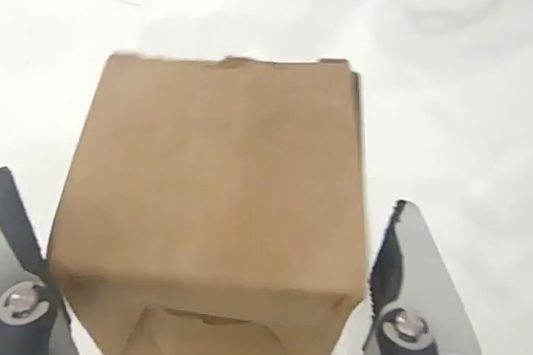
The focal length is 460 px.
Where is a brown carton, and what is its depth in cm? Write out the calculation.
Position in the image: (209, 225)
Edge pixels: (55, 215), (364, 225)
Apparent span = √((364 - 55)² + (225 - 215)²) = 309 px
True span ≈ 7.1 cm
Depth = focal length × true span / apparent span = 460 × 7.1 / 309 = 10.6 cm
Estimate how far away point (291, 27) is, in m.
0.277
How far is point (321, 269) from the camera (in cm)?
9.9
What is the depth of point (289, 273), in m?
0.099
